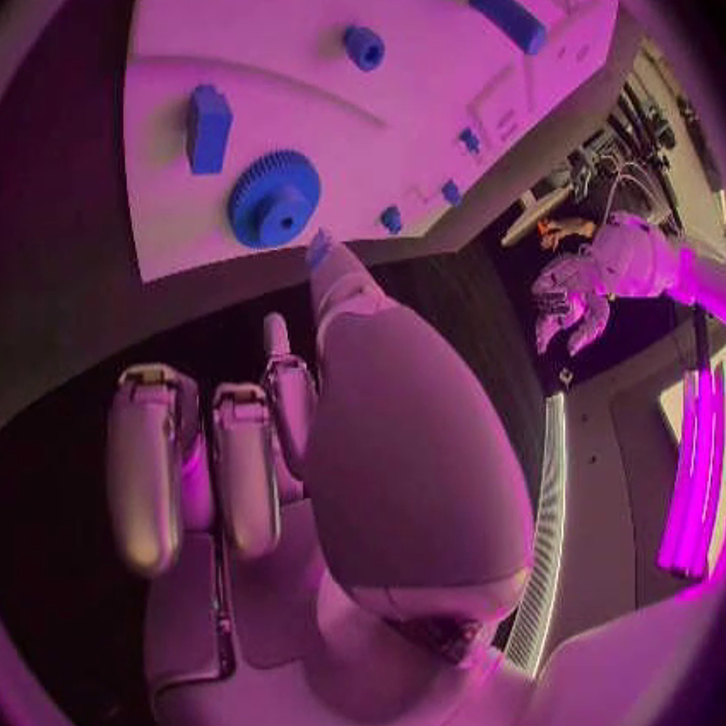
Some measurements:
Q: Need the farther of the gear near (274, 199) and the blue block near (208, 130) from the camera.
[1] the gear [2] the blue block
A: 1
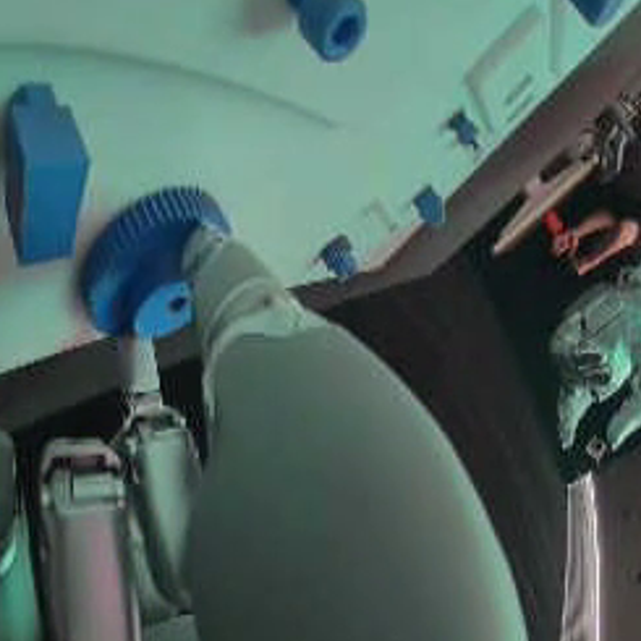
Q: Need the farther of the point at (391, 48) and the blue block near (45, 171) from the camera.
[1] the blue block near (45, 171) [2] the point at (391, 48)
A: 2
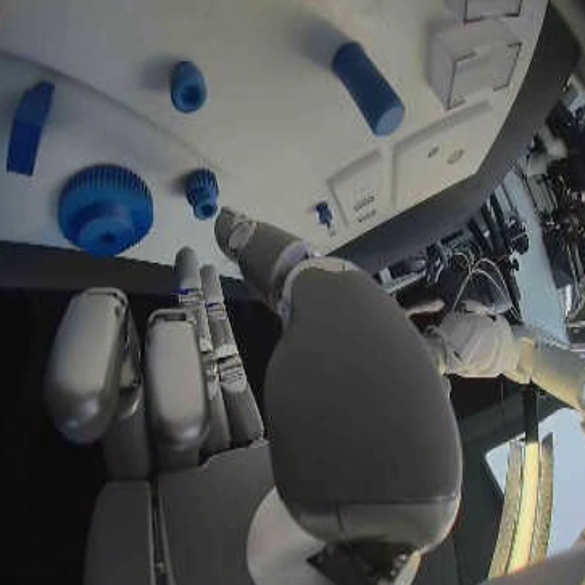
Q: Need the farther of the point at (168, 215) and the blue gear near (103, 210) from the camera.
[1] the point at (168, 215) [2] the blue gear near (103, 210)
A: 1
